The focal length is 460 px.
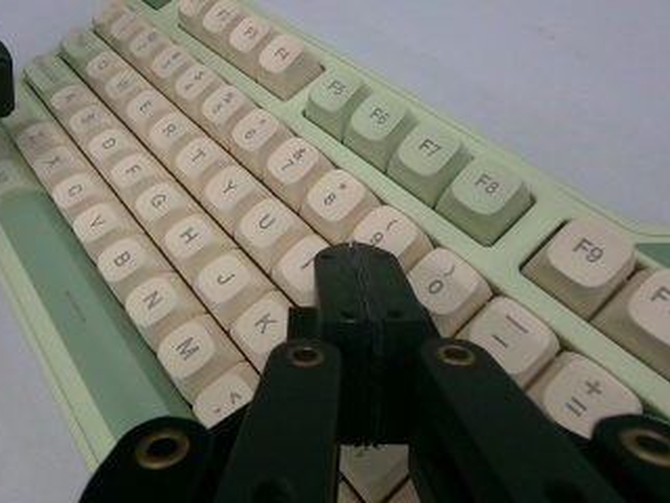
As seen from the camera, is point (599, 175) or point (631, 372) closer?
point (631, 372)

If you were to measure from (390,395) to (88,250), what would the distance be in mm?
107

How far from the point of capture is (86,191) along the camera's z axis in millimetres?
148

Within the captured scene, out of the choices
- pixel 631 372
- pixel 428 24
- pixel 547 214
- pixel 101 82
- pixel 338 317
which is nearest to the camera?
pixel 338 317

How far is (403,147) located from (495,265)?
40 mm

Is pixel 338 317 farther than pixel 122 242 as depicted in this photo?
No

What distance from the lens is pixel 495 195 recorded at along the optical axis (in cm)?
11.6

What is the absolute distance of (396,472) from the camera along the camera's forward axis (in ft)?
0.262

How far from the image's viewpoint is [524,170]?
0.419ft

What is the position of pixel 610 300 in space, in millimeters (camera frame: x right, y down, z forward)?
(61, 11, 104)

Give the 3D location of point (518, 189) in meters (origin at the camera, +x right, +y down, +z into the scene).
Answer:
(0.045, -0.015, 0.115)

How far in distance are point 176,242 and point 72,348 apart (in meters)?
0.041

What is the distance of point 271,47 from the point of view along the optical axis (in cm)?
15.8

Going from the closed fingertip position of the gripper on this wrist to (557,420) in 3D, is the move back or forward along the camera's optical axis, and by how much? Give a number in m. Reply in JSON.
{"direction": "back", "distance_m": 0.020}

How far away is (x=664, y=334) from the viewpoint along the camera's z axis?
9.5 centimetres

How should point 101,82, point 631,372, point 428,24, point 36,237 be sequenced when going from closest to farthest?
point 631,372 → point 36,237 → point 101,82 → point 428,24

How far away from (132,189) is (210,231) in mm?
34

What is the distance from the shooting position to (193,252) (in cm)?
12.9

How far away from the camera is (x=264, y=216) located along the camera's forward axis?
0.130m

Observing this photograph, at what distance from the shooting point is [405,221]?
11.8 centimetres

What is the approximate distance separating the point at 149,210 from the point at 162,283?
0.088ft

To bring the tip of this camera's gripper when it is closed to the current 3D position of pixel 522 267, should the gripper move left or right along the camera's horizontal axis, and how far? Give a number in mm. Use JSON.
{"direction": "right", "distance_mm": 44}

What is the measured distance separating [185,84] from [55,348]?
9.9 cm

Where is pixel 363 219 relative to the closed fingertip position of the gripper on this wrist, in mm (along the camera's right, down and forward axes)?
(5, -15, 12)

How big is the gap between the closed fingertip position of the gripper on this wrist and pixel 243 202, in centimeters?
4.3

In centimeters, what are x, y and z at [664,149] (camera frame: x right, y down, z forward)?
(11.3, -3.5, 16.1)

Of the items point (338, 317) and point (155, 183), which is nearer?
point (338, 317)
